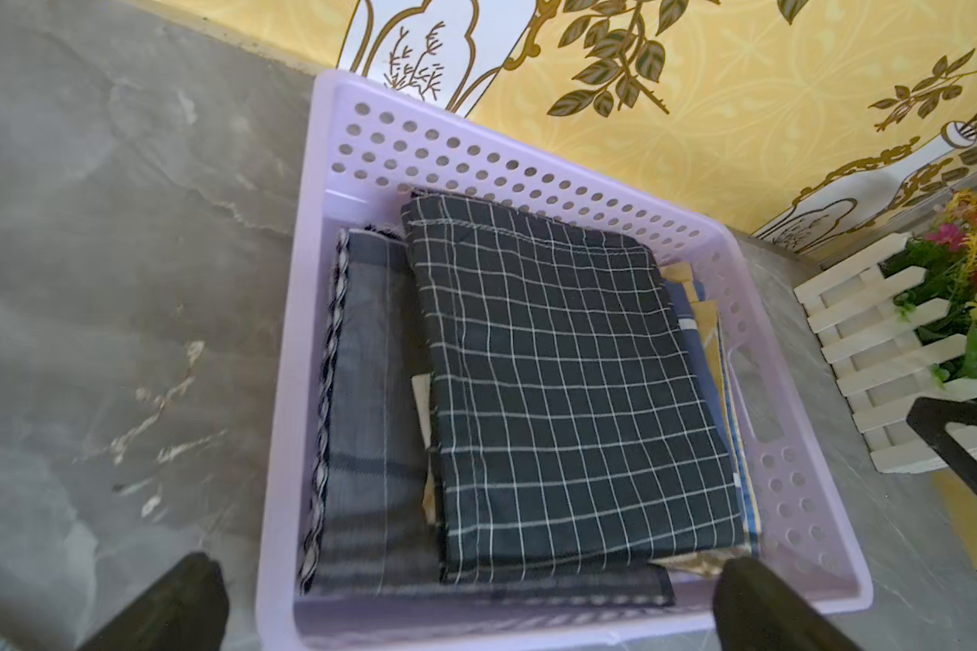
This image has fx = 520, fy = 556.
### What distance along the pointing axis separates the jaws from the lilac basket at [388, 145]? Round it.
About 10 in along the axis.

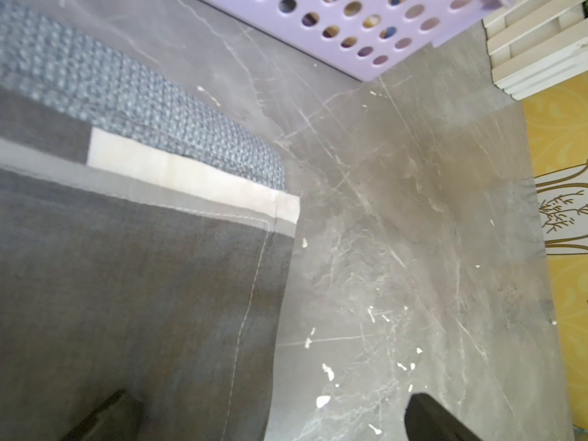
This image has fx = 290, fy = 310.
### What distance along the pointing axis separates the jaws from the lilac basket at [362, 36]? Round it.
About 5 in along the axis.

